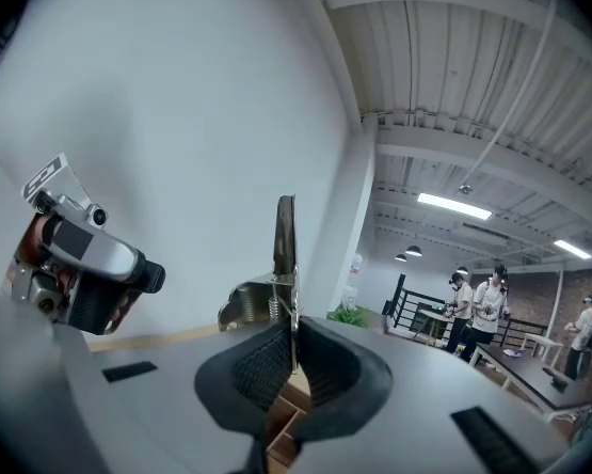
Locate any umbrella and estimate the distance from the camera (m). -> This photo doesn't show any umbrella.
